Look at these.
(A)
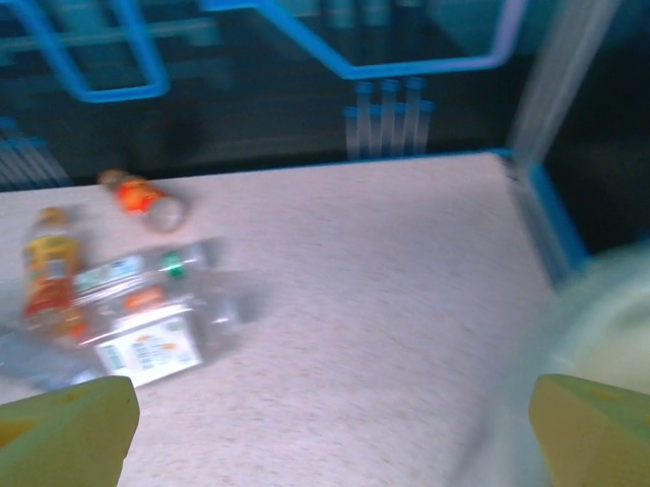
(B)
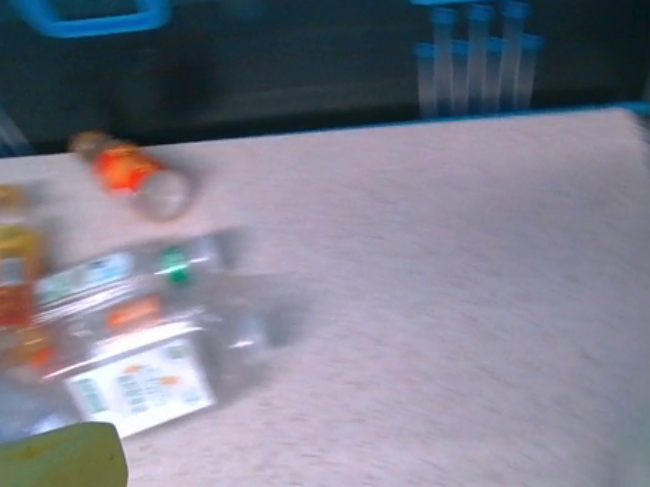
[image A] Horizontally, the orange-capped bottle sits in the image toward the left.
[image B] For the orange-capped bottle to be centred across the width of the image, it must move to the right.
